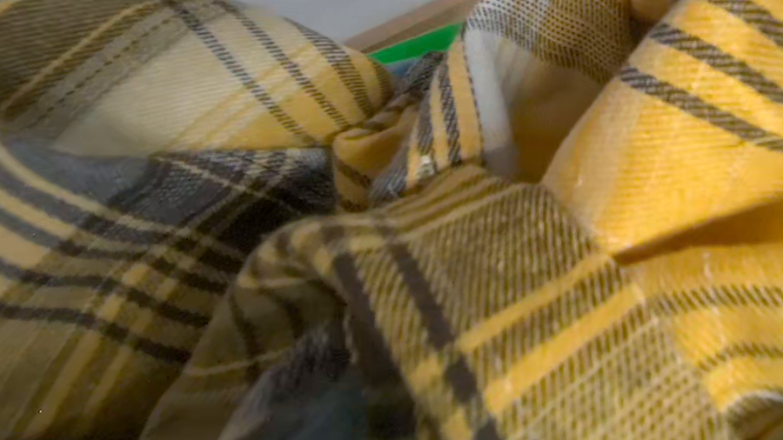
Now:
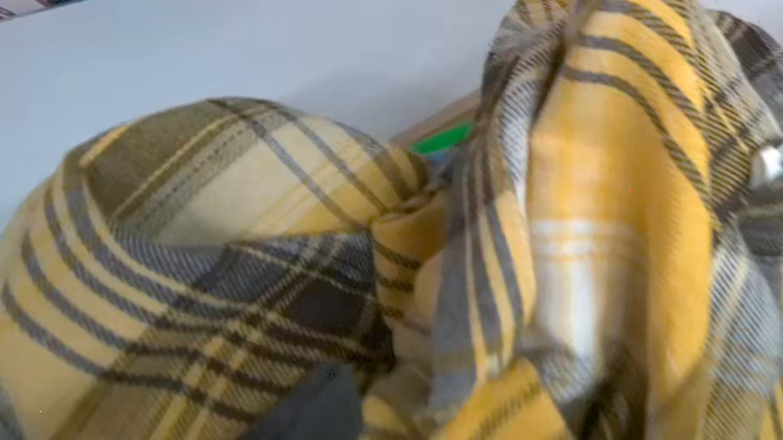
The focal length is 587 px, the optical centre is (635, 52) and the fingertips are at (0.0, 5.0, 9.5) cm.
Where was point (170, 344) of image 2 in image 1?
[79, 273]
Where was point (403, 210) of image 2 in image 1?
[369, 127]
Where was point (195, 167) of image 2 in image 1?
[106, 60]
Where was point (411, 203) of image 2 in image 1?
[378, 120]
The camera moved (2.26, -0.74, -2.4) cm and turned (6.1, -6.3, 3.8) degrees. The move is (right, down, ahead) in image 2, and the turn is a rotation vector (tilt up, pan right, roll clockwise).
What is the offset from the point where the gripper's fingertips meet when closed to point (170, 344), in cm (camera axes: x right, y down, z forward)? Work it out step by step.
Same point in image 1: (79, 273)
Lens distortion: small
Corrected for the turn = (79, 273) rotated by (-6.1, 6.3, -3.8) degrees = (185, 357)
Disparity in x = 185 - 170 = 15 px
Pixels from centre = 185 - 635 = -450 px
Depth = (focal length · move right - pixels from centre · move ahead) / disparity = (587 · 2.26 - (-450) · (-2.4)) / 15 = (1326.62 - 1080) / 15 = 246.62 / 15 = 16.4 cm
Right of the camera ≈ -13.1 cm
Down from the camera ≈ 7.7 cm
From the fingertips = (right, down, depth) - fingertips = (-13.1, 7.7, 16.4) - (0.0, 5.0, 9.5) = (-13.1, 2.7, 6.9) cm
Would closing now pinch that exact spot? no
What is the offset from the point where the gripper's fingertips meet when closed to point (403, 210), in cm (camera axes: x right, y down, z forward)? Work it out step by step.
Same point in image 1: (369, 127)
Lens distortion: small
Corrected for the turn = (369, 127) rotated by (-6.1, 6.3, -3.8) degrees = (446, 202)
Disparity in x = 446 - 403 = 43 px
Pixels from centre = 446 - 635 = -189 px
Depth = (focal length · move right - pixels from centre · move ahead) / disparity = (587 · 2.26 - (-189) · (-2.4)) / 43 = (1326.62 - 453.6) / 43 = 873.02 / 43 = 20.3 cm
Right of the camera ≈ -8.1 cm
Down from the camera ≈ 5.2 cm
From the fingertips = (right, down, depth) - fingertips = (-8.1, 5.2, 20.3) - (0.0, 5.0, 9.5) = (-8.1, 0.2, 10.8) cm
Would closing now pinch that exact spot? no
